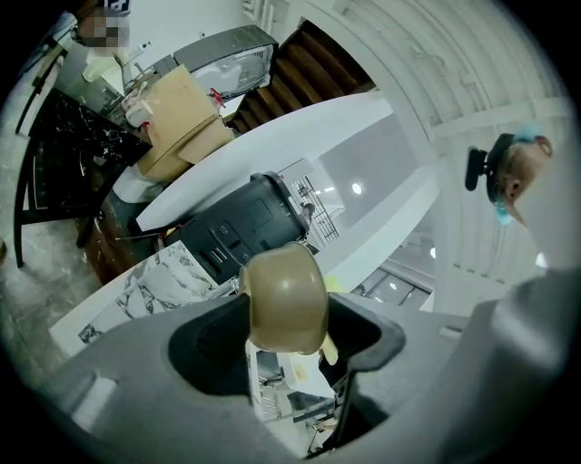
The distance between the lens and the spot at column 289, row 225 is 36.7 in.
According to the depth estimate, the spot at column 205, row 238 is 30.8 in from the camera.
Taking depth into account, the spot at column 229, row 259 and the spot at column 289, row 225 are 18.3 in apart.
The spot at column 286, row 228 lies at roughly 36.7 in from the camera.
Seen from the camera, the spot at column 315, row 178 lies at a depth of 215.1 in.
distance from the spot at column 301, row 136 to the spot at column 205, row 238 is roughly 41.2 in
